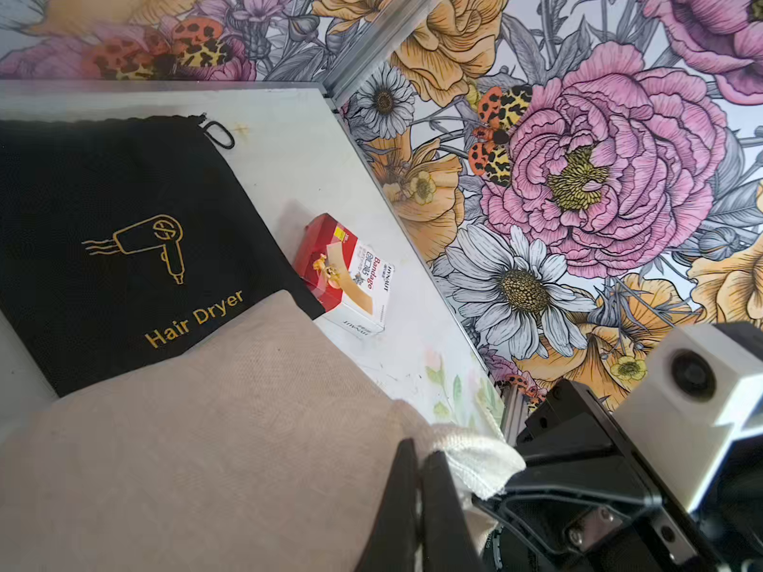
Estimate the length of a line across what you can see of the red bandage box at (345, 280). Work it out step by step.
Actual size ~ 13.9 cm
Opposite edges: (301, 245), (385, 312)
Size in pixels = sqrt((385 - 301)**2 + (312 - 245)**2) = 107 px
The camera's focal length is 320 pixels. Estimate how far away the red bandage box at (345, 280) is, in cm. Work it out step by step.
Distance = focal length * actual size / size in pixels = 320 * 13.9 / 107 = 41.6 cm
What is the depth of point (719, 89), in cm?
43.8
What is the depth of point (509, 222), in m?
0.632
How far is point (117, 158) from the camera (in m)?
0.293
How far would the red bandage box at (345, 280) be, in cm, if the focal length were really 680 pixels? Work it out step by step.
Distance = focal length * actual size / size in pixels = 680 * 13.9 / 107 = 88.3 cm
